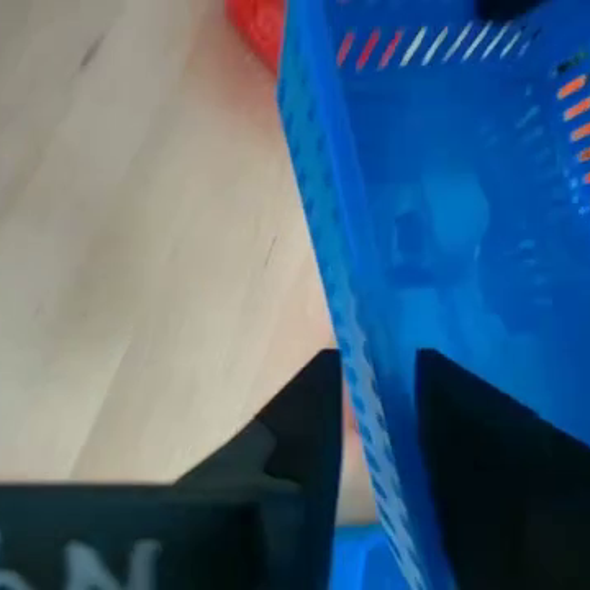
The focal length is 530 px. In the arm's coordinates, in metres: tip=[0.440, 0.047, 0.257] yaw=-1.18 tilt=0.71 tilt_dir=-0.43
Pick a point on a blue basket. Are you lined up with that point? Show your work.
Blue basket: at (562, 194)
Going straight down, the gripper lands at: (107, 357)
Error right in the image ≈ 0.115 m
Error up in the image ≈ 0.065 m
Image right, in the arm's axes = (cos(yaw), sin(yaw)) = (cos(-1.18), sin(-1.18)) = (0.381, -0.925)
Image up, in the arm's axes = (-sin(yaw), cos(yaw)) = (0.925, 0.381)
Move = error right × image right + error up × image up = 0.115 × (0.381, -0.925) + 0.065 × (0.925, 0.381) = (0.104, -0.082) m
Target = tip + move = (0.440, 0.047) + (0.104, -0.082) = (0.544, -0.035) m
Length of the move = √(0.104² + (-0.082)²) = 0.132 m
Lined up (within 0.02 m)? 0.132 ≥ 0.02, so no
